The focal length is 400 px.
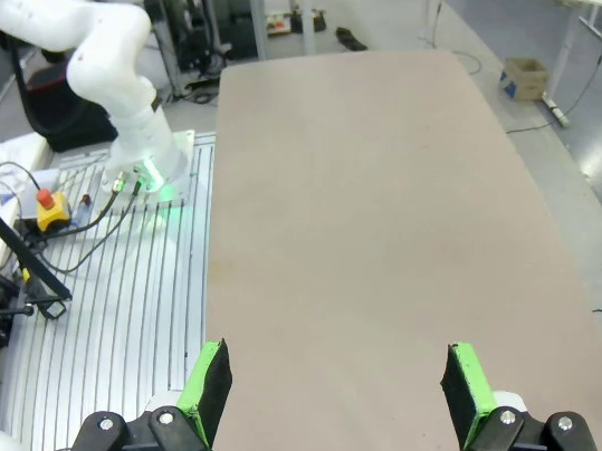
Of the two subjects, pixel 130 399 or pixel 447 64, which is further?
pixel 447 64

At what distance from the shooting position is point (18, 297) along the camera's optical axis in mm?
742

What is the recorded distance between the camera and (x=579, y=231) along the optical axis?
5.431 feet

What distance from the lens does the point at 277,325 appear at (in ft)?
1.831

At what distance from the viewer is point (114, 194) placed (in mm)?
838

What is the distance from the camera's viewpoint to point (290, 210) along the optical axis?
0.680 metres

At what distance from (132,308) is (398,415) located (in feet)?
1.778

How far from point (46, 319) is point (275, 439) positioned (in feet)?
1.927

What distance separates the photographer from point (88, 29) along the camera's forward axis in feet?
2.033

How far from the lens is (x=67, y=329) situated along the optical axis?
72.0cm

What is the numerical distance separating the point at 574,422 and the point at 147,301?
2.553 feet

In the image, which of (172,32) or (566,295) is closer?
(566,295)

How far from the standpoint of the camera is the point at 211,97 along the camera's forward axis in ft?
7.847

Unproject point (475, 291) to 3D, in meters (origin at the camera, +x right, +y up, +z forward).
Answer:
(0.261, -0.099, 0.562)

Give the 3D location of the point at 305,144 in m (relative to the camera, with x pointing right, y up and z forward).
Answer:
(0.008, 0.157, 0.776)

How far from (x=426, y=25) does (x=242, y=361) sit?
1.962 meters

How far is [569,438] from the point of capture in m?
0.071

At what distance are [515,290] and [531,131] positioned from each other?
6.471 feet

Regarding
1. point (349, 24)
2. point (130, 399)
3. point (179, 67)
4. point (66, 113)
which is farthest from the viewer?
point (349, 24)

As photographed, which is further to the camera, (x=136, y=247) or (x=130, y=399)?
(x=136, y=247)

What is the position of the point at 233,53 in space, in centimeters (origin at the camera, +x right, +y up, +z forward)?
(-44.4, 113.7, 247.7)

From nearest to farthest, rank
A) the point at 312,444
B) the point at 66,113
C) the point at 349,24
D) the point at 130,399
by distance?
the point at 312,444, the point at 130,399, the point at 66,113, the point at 349,24

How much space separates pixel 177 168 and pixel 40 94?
1.614 m
